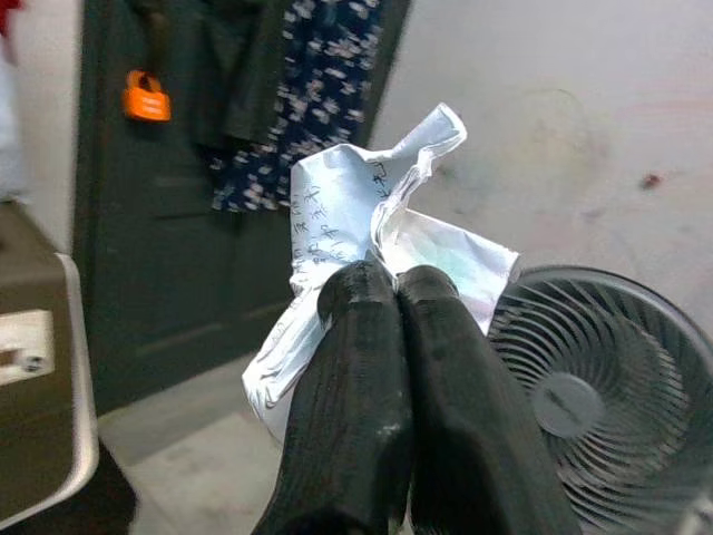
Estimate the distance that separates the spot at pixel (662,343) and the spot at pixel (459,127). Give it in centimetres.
Roughly 38.9 cm in a straight line.
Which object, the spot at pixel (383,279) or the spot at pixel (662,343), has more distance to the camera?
The spot at pixel (662,343) is further away.
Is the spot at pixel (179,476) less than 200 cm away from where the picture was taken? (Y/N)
Y
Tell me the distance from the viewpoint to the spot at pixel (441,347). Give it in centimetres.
Depth: 6.7 cm.
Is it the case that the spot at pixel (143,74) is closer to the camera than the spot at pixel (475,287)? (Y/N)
N
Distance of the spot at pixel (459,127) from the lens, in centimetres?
The depth is 10.7 cm.
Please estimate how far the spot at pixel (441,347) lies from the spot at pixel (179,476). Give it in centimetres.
Around 101.9 cm.
